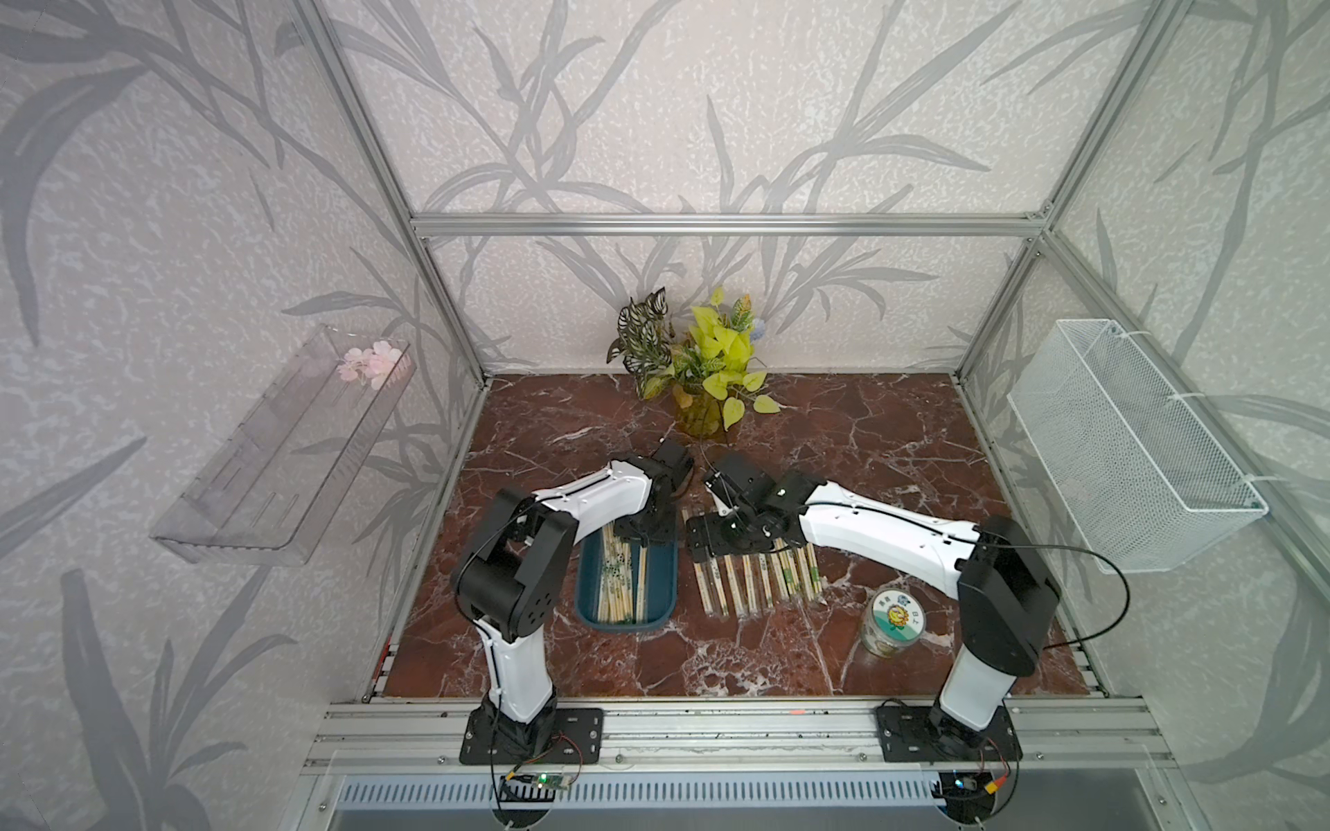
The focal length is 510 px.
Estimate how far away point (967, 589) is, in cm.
44.8
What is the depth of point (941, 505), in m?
1.004
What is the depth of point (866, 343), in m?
1.215
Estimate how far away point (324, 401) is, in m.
0.760
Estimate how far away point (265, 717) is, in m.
0.675
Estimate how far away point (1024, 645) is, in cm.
45.3
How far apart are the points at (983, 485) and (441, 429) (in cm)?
115.4
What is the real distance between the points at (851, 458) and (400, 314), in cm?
93.9
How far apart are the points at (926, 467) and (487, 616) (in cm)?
88.9
